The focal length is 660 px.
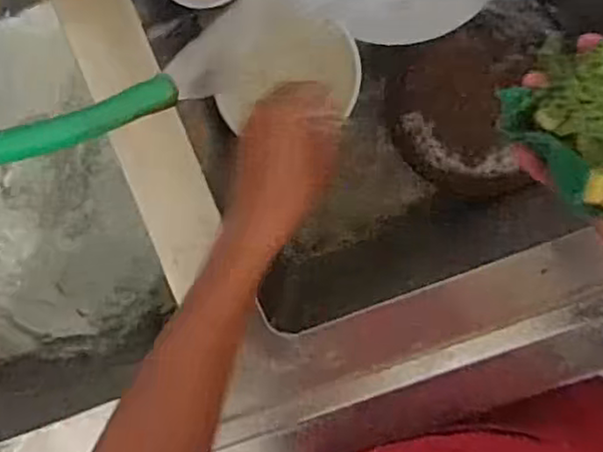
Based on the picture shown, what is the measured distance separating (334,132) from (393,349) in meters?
0.187

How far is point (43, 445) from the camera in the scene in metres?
0.584

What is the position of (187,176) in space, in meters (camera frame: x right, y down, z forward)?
(-0.094, -0.041, 0.530)

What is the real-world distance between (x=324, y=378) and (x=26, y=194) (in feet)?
1.168

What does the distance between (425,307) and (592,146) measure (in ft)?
0.698

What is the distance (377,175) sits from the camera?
75.9 cm

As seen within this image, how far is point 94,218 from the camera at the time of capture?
67.8 centimetres

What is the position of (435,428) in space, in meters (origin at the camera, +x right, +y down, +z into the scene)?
(0.096, 0.145, 0.541)

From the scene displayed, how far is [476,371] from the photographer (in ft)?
1.769

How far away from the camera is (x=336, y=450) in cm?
54.4

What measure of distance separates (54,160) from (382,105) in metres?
0.361

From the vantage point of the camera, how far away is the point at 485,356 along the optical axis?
1.768 ft

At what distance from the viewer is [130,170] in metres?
0.523

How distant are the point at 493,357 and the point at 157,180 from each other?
0.289m

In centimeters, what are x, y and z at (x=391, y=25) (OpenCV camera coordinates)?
(9.6, -21.9, 70.9)

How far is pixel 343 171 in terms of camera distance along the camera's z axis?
0.765 m

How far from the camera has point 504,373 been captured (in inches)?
21.18

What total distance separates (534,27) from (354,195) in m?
0.257
